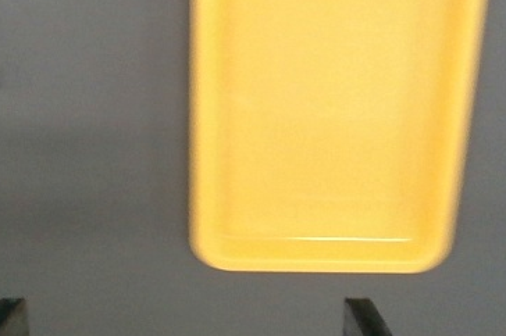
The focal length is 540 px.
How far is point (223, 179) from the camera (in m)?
0.57
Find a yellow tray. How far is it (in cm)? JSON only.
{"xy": [335, 53], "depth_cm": 53.0}
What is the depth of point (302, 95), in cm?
54.3
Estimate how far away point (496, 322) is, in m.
0.62
